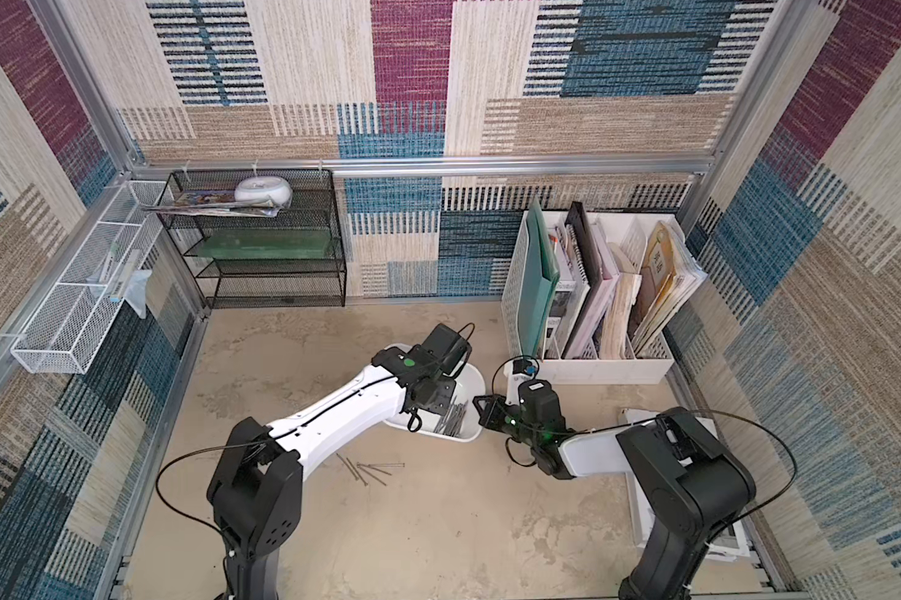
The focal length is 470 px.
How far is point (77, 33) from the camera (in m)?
0.770
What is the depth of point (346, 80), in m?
0.835
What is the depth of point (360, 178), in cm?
99.9
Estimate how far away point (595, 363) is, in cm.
99.4
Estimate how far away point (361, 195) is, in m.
1.030
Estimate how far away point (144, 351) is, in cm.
101.3
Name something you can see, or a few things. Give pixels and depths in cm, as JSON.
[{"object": "black wire mesh shelf", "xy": [249, 238], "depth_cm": 108.9}, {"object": "black binder in organizer", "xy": [577, 221], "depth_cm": 94.3}, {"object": "brown envelopes in organizer", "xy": [672, 276], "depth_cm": 90.7}, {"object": "magazines on black shelf", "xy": [265, 198], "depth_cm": 80.4}, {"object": "white desktop file organizer", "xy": [590, 299], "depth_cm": 86.9}, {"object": "white round device on shelf", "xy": [273, 189], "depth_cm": 89.9}]
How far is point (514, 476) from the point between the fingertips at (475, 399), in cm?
17.2
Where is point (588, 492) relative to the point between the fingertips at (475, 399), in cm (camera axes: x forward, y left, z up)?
-7.3, -21.1, -17.2
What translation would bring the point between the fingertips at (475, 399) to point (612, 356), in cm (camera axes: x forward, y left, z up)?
1.1, -29.3, 9.0
